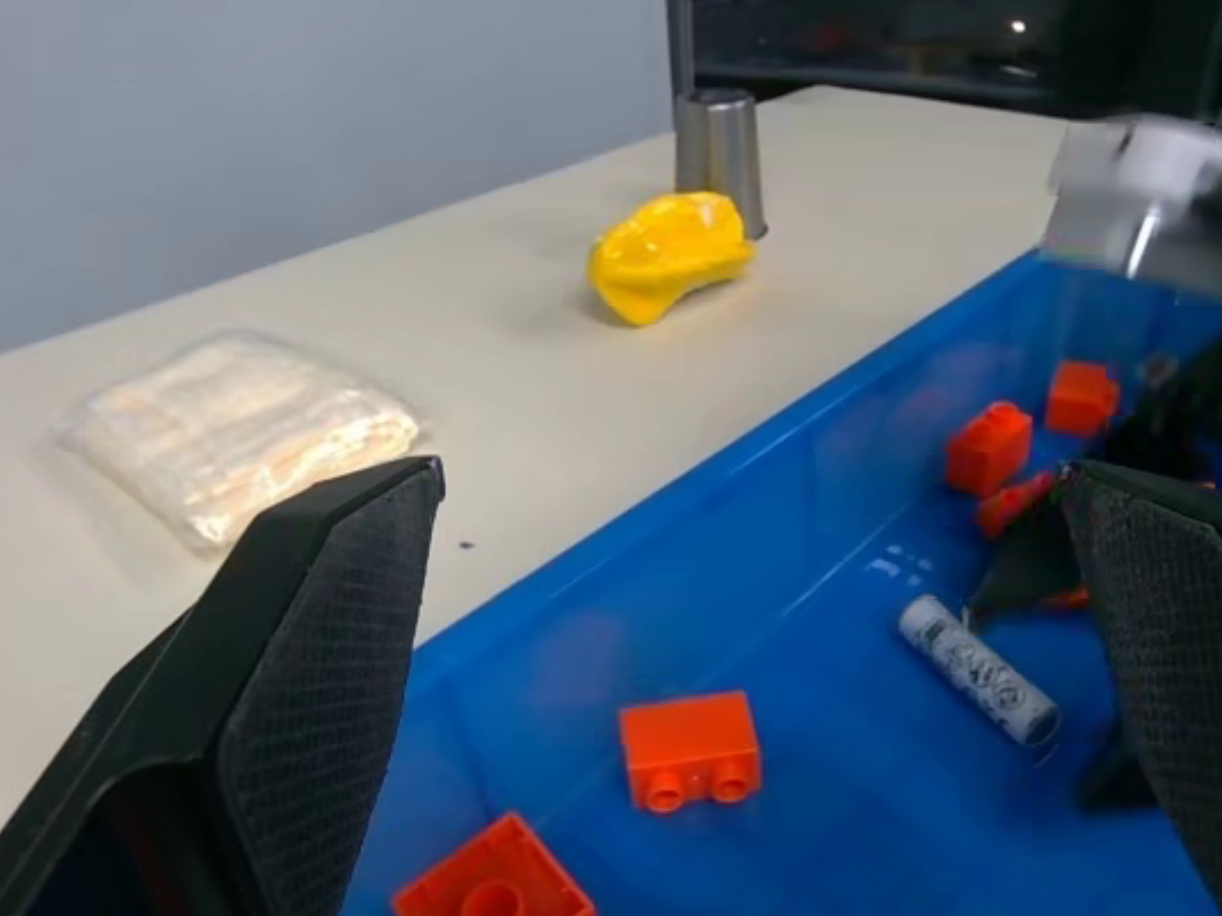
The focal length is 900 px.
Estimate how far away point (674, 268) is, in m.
0.435
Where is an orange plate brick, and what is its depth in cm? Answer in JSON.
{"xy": [501, 905], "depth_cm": 18.0}
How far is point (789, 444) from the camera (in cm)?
23.8
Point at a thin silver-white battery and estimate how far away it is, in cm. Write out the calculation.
Location: (974, 668)
Endpoints: (910, 609), (1050, 736)
Apparent size = √((1050 - 910)² + (736 - 609)²) = 189 px
Actual size ≈ 4.5 cm
Depth = focal length × actual size / apparent size = 900 × 4.5 / 189 = 21.4 cm
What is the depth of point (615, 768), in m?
0.218
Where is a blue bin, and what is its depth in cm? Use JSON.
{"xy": [903, 837], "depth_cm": 19.9}
